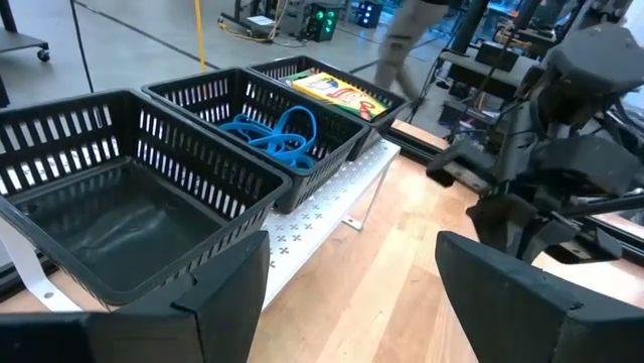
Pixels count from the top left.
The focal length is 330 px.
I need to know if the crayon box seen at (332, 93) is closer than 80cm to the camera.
Yes.
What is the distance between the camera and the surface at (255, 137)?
31.8cm.
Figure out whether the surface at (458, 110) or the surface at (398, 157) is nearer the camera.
The surface at (398, 157).
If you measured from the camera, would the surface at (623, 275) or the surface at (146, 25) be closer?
The surface at (623, 275).
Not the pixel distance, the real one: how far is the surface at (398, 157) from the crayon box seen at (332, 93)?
34.6cm.
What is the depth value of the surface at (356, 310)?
36.0cm.
